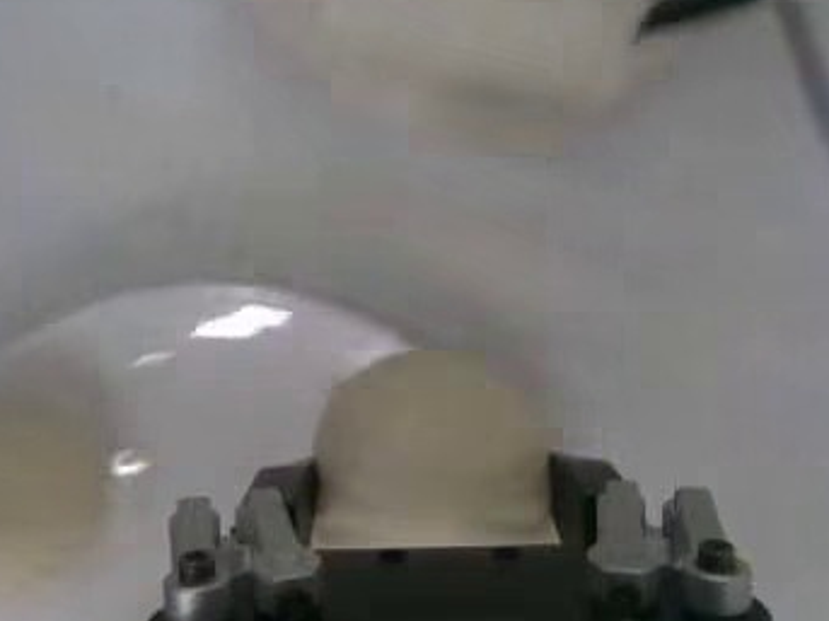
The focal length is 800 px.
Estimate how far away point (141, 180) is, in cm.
36.9
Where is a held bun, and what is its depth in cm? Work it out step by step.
Pixel: (433, 448)
Edge pixels: (315, 451), (547, 446)
Span in the image = sqrt((547 - 315)^2 + (451 - 446)^2) = 232 px
Actual span: about 6.8 cm
Distance from the camera = focal length * actual span / span in the image = 800 * 6.8 / 232 = 23.4 cm
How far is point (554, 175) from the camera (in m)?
0.394
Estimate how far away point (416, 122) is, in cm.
38.7
